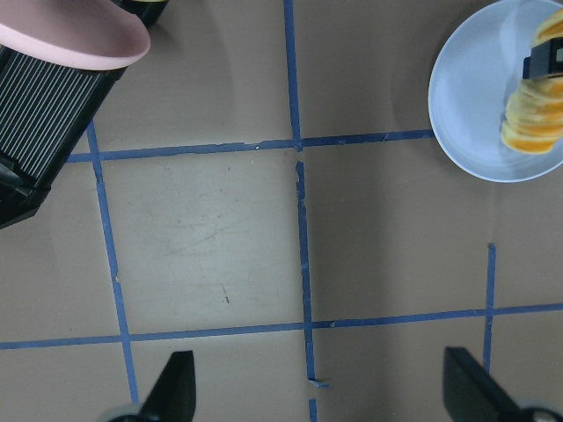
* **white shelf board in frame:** NO
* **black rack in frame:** YES
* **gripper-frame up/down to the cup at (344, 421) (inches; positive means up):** can't see any cup
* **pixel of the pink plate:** (79, 40)
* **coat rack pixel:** not visible
